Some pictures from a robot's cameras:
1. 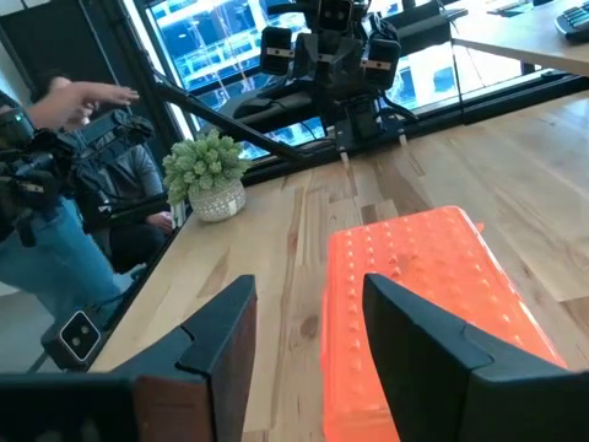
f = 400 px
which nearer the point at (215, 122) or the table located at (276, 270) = table located at (276, 270)
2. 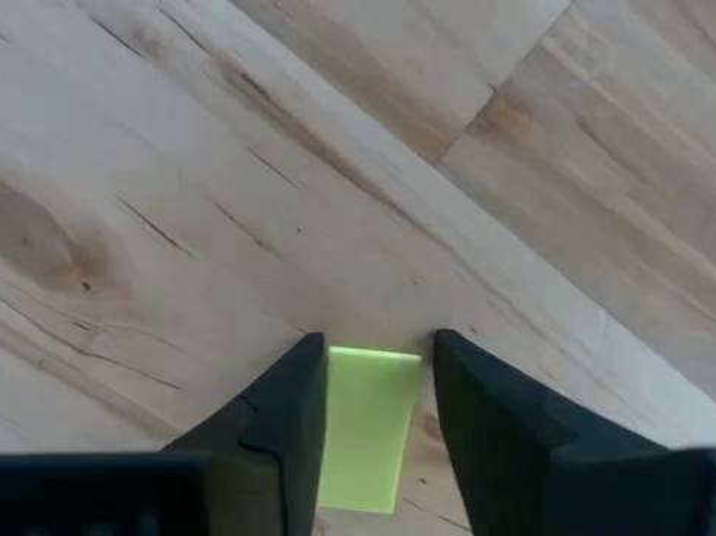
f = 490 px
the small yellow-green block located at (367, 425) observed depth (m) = 0.100
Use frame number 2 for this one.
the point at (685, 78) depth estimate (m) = 0.084
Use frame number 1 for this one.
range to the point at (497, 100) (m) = 0.704
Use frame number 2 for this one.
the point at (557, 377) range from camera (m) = 0.106
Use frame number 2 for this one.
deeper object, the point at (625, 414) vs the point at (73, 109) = point at (625, 414)
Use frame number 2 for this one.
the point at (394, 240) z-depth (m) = 0.095
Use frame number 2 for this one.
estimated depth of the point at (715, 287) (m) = 0.098
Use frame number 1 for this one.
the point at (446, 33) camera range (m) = 1.024
